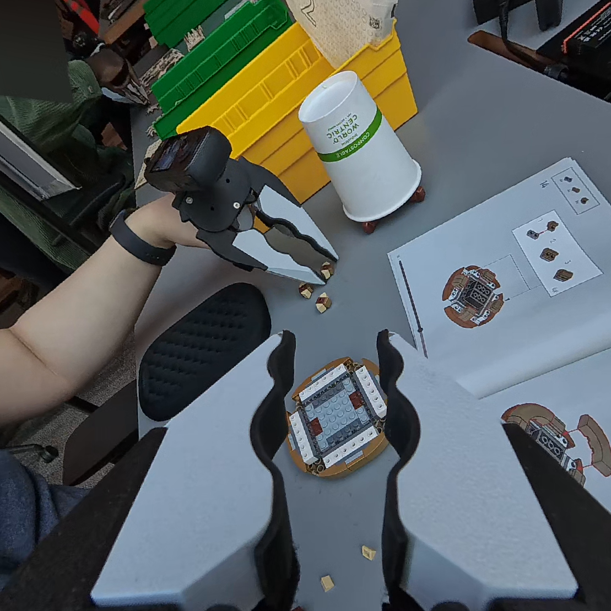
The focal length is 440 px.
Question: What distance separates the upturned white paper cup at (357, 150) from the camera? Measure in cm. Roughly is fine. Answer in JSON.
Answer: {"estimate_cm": 43}

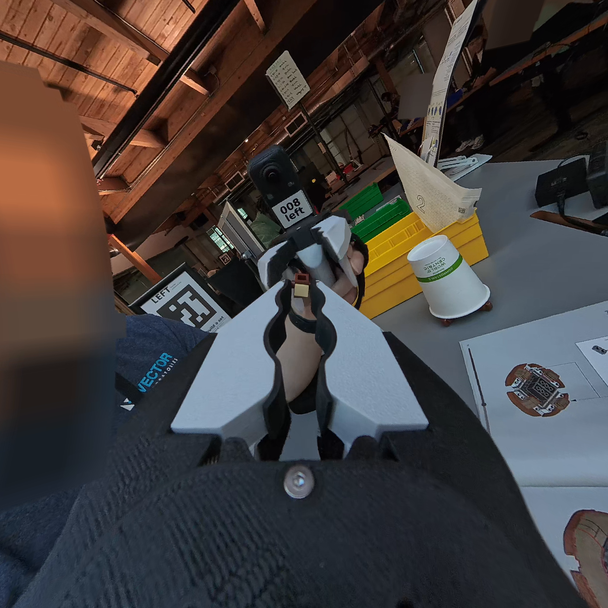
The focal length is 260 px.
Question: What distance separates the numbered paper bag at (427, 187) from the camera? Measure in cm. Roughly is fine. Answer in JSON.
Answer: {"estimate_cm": 49}

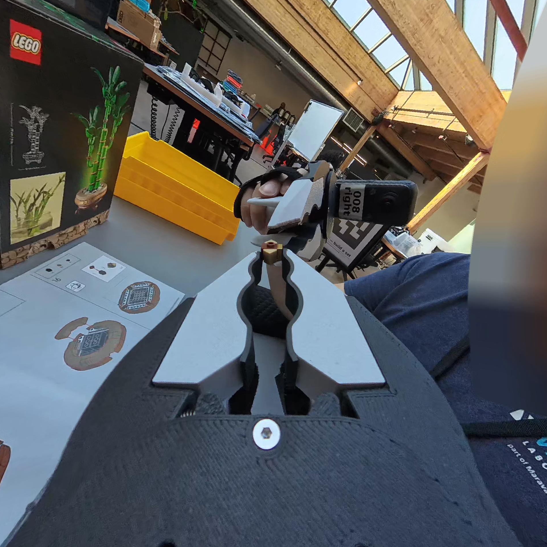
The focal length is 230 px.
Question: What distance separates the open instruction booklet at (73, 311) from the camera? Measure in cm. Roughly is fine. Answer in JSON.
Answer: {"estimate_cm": 29}

